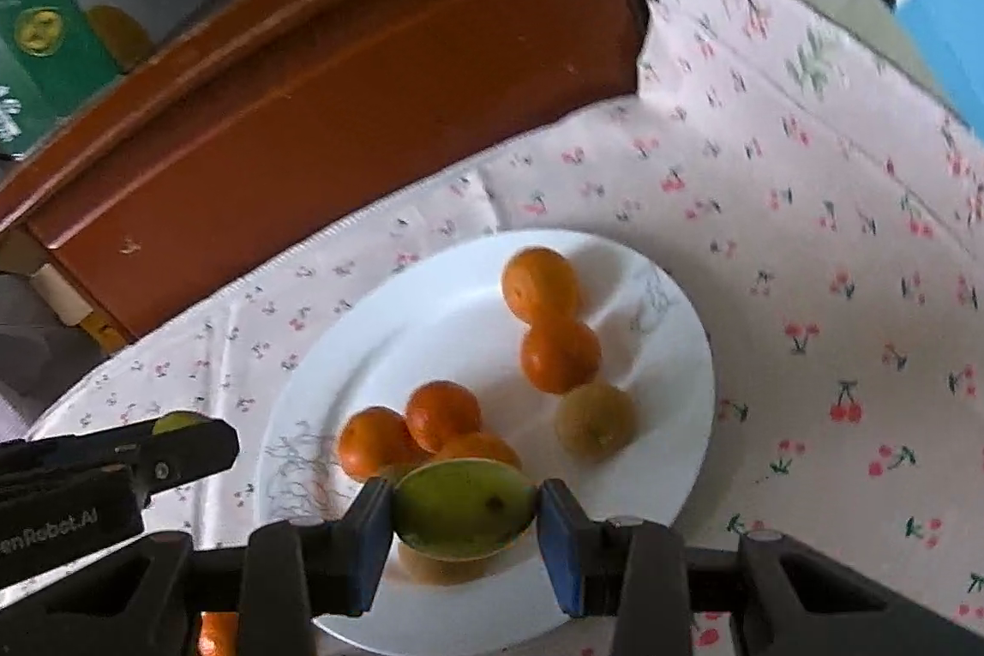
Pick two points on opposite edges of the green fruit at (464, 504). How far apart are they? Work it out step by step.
True span ~ 2.3 cm
Edges: (464, 460), (464, 559)
Span in the image = 559 - 460 = 99 px
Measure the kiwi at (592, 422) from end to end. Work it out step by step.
True span ~ 3.0 cm
Edges: (559, 442), (631, 399)
Span in the image = sqrt((631 - 559)**2 + (442 - 399)**2) = 84 px
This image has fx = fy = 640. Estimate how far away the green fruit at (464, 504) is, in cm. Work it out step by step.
Distance = focal length * true span / span in the image = 640 * 2.3 / 99 = 14.9 cm
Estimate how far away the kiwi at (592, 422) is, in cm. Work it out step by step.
Distance = focal length * true span / span in the image = 640 * 3.0 / 84 = 22.9 cm
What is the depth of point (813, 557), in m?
0.07
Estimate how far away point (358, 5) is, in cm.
31.9
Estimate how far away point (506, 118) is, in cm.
38.7
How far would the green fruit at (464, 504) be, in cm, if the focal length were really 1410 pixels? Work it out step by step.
Distance = focal length * true span / span in the image = 1410 * 2.3 / 99 = 32.8 cm
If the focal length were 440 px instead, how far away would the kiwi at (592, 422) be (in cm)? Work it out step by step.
Distance = focal length * true span / span in the image = 440 * 3.0 / 84 = 15.7 cm
